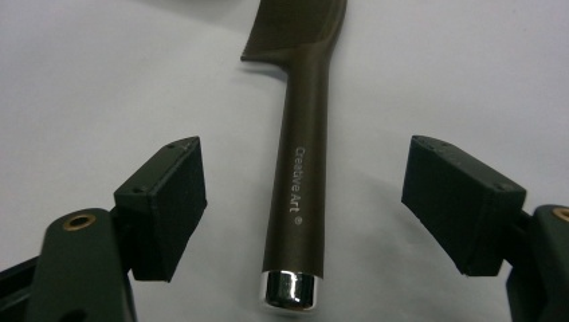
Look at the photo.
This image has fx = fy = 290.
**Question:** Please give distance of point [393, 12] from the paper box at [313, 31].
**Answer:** Not in this picture

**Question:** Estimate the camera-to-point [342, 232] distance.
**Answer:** 0.11 m

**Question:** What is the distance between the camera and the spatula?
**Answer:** 0.10 m

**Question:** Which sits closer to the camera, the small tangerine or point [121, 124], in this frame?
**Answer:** No small tangerine visible

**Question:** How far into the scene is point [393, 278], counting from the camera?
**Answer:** 0.10 m

